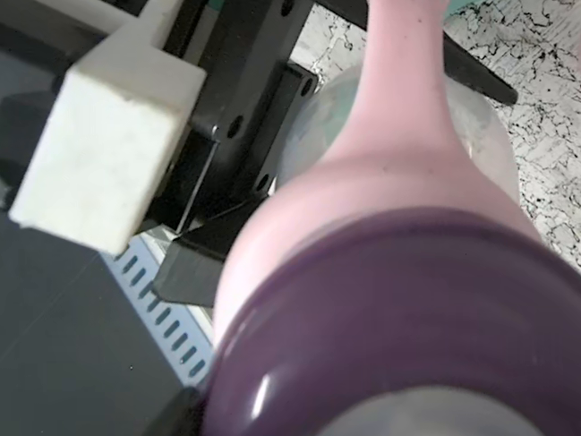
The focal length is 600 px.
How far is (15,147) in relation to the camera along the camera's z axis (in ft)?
0.388

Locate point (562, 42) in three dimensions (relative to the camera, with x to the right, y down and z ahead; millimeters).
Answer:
(158, -94, 317)

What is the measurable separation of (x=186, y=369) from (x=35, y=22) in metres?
0.387

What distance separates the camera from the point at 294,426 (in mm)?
78

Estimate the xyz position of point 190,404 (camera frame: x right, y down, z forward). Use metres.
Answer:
(-0.012, 0.021, 0.089)

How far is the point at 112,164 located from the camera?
119mm

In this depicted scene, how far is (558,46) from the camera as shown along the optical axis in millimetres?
319

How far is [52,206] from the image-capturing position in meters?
0.123

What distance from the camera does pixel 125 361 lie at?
0.516 m

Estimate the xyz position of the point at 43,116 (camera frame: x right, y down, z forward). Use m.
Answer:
(-0.041, -0.018, 0.116)

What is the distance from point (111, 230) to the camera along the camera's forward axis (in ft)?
0.408

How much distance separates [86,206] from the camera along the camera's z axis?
122 mm

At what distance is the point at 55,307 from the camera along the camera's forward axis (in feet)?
1.779
